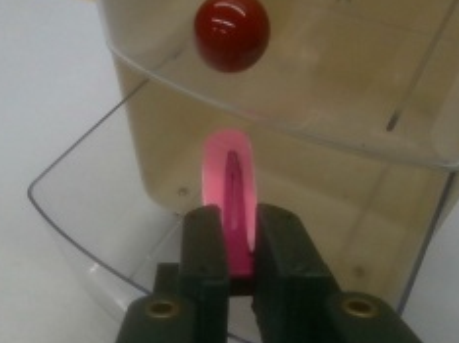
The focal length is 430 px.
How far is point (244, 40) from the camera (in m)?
0.09
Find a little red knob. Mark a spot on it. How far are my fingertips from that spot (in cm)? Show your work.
Where the fingertips would meet: at (233, 236), depth: about 11.2 cm
Little red knob: at (230, 20), depth: about 9.1 cm
Forward = object depth - fingertip depth = 9.1 - 11.2 = -2.1 cm
Right of the fingertips: about -0.2 cm
Down from the fingertips: about -4.7 cm
Total distance = sqrt(forward^2 + right^2 + down^2) = sqrt((-2.1)^2 + (-0.2)^2 + (-4.7)^2) = 5.2 cm
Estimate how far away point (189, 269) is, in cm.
7.9
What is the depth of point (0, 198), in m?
0.25
